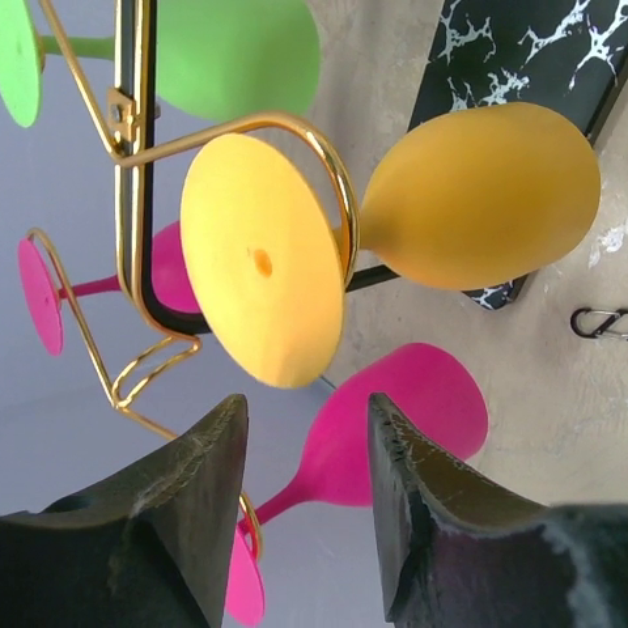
If the black clip were slid sideways to the farther side edge of the photo, which edge would it reach, right or left?
left
To set a sponge in the opposite half of the image from the black clip, should the robot put it in the left or right half?
left
